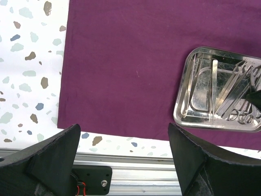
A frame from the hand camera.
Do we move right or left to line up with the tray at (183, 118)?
right

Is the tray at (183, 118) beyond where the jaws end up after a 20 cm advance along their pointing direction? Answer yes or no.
no

